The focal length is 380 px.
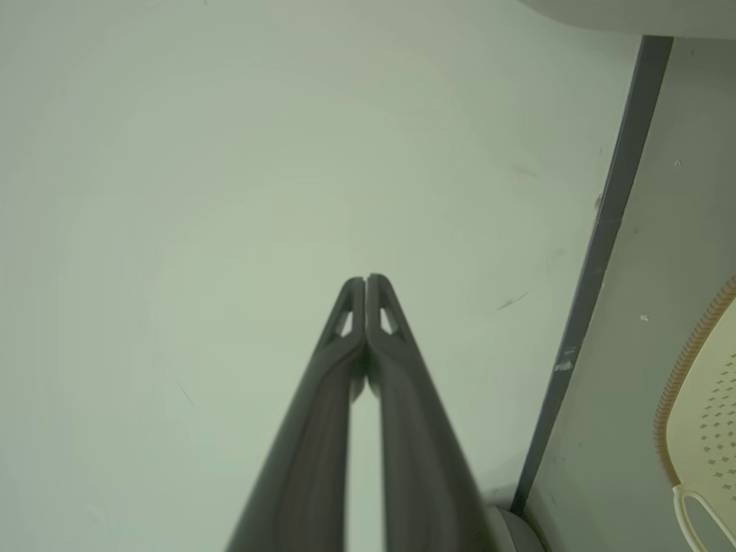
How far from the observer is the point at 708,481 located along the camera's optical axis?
1.298 feet

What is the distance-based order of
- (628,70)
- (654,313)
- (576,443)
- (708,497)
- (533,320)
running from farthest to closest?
(576,443) → (533,320) → (654,313) → (628,70) → (708,497)

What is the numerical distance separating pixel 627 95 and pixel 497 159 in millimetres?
187

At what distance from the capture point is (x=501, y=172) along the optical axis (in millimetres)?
558

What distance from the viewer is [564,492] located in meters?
0.933

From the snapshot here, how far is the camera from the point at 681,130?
1.625ft

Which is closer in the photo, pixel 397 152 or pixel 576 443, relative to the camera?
pixel 397 152

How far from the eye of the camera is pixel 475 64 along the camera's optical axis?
0.470 meters

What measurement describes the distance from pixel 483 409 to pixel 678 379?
0.543 meters

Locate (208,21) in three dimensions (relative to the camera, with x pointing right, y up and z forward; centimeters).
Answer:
(-17.4, 27.9, 39.8)

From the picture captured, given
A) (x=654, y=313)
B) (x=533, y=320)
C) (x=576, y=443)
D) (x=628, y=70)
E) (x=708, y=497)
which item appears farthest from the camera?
(x=576, y=443)

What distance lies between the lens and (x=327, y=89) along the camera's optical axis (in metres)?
0.460

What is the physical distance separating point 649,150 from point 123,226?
2.465 feet

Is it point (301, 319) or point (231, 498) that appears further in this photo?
point (231, 498)

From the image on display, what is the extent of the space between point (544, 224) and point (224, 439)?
754mm

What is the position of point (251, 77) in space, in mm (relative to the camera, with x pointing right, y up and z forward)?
(-137, 235, 438)

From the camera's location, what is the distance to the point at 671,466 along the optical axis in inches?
16.19

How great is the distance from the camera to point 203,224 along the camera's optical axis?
0.531 metres

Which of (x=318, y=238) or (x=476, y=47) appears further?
(x=318, y=238)

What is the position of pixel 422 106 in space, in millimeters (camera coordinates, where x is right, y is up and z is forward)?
(71, 217, 490)

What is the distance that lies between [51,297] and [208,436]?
16.37 inches

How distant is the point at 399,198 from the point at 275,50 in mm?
248

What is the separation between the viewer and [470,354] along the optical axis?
0.774 m
